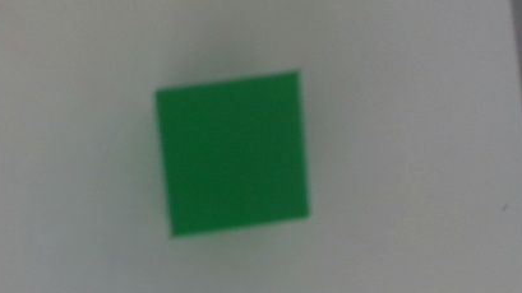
what is distance of the green cube at <230, 152> to the camera Looks like 19.7 cm.
How wide do my fingers need to spread to hold the green cube at <230, 152>? Best guess: 5.3 cm.
